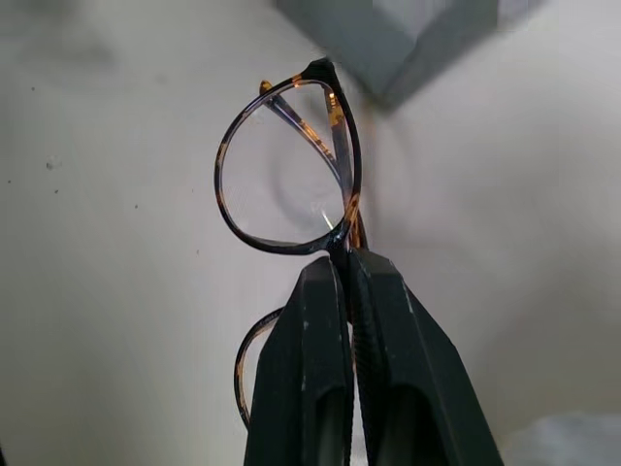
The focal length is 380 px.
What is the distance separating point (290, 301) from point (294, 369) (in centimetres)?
1.7

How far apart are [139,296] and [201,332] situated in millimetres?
32

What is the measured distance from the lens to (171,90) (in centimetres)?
17.6

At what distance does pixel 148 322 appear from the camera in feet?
0.491

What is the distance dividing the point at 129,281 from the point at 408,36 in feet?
0.516

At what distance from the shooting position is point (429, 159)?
0.148 m

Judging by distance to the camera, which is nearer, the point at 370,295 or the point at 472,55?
the point at 370,295

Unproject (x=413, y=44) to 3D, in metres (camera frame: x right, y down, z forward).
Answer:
(0.047, -0.081, 0.162)

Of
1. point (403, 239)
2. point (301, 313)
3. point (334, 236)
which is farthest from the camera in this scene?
point (403, 239)

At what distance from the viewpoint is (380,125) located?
15.3 centimetres

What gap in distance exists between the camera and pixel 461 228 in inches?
5.48

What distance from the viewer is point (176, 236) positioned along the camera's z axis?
15.6 centimetres

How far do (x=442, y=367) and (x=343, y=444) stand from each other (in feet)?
0.069

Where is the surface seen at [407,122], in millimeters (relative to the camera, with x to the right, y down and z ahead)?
(41, -44, 153)

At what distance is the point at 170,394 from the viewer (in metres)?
0.140

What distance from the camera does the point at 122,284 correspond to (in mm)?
156

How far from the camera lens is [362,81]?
0.520 ft

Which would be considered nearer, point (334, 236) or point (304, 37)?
point (334, 236)

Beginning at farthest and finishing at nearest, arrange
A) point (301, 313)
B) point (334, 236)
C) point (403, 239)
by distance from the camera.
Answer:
point (403, 239), point (334, 236), point (301, 313)

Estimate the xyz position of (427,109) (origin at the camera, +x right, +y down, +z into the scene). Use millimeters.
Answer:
(49, -50, 154)

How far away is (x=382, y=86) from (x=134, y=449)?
17.0 centimetres

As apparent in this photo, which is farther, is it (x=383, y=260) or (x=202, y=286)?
(x=202, y=286)

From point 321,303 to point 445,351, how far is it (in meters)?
0.024
